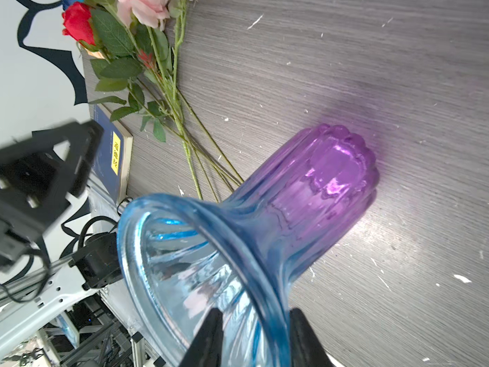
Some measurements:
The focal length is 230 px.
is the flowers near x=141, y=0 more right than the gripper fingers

no

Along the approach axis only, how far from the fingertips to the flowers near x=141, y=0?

31.3cm

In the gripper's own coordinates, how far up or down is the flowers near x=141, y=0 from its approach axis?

up: 15.2cm

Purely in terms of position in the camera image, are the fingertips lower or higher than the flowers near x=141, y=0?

lower

